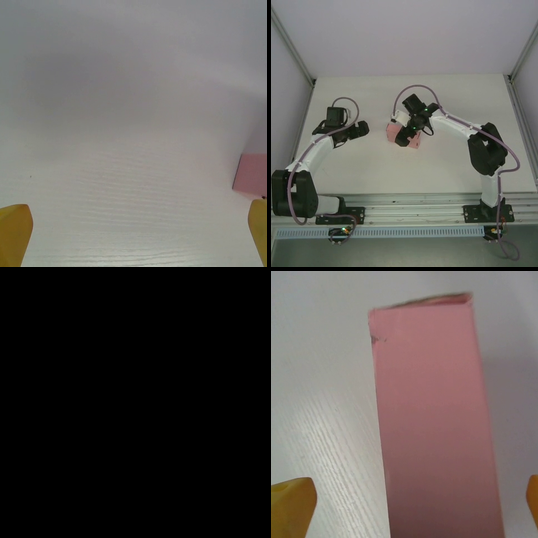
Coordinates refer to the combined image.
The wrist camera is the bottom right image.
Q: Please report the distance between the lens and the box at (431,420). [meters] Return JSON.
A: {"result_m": 0.076}
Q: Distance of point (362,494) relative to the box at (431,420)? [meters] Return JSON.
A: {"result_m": 0.130}
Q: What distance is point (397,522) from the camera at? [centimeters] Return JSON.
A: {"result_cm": 7.3}
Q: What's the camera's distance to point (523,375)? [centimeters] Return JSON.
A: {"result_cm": 16.9}
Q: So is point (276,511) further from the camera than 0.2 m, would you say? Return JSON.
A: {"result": false}
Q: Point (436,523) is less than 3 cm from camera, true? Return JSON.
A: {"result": false}
